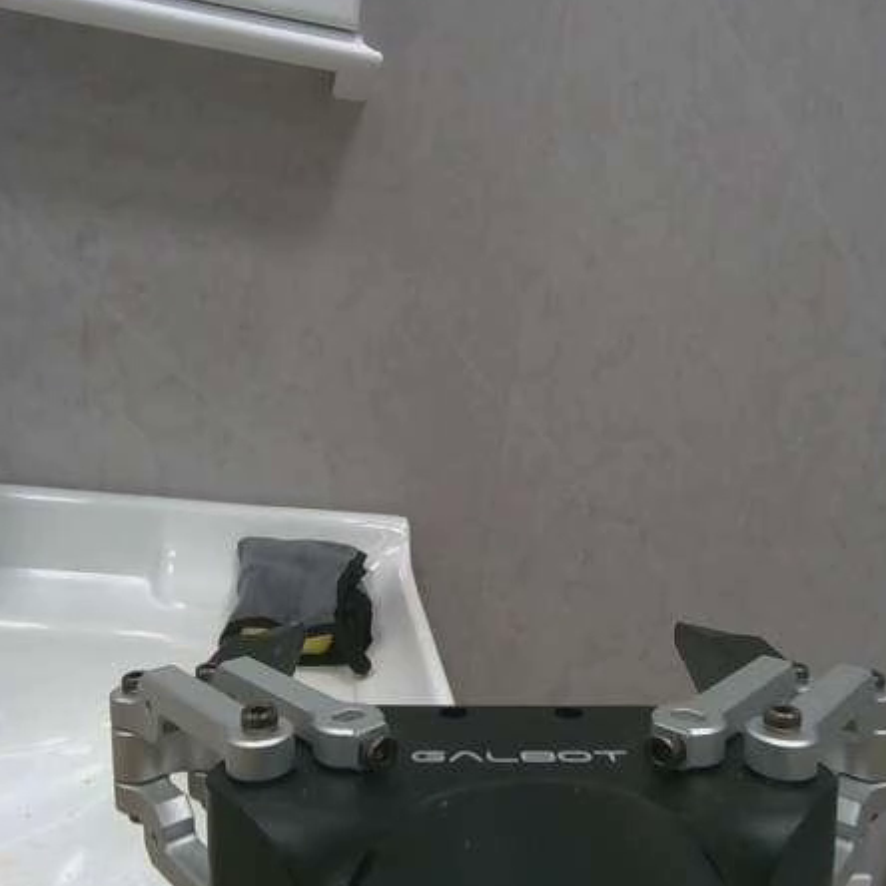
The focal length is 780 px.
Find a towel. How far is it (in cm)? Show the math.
Position in the image: (300, 601)
Edges: (234, 602), (371, 611)
Size in the image = √((371 - 234)² + (611 - 602)²) = 137 px
Real size ≈ 10.4 cm
Depth = focal length · real size / size in the image = 780 · 10.4 / 137 = 59.2 cm
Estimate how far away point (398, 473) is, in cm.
74.6
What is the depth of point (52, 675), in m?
0.589
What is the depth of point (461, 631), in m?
0.800
